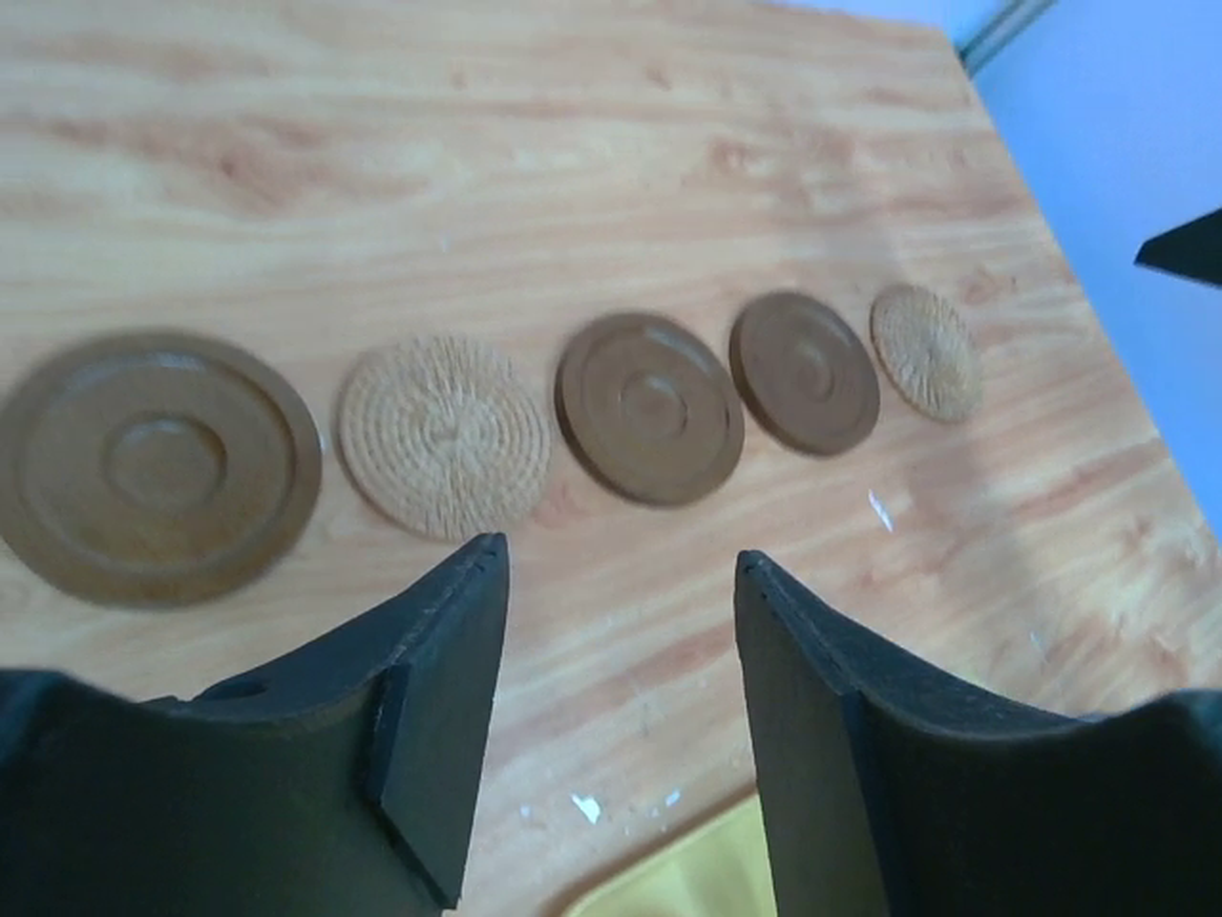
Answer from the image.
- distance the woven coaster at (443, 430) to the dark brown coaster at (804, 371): 23.1 cm
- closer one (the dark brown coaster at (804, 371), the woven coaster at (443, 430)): the woven coaster
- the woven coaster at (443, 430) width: 9.5 cm
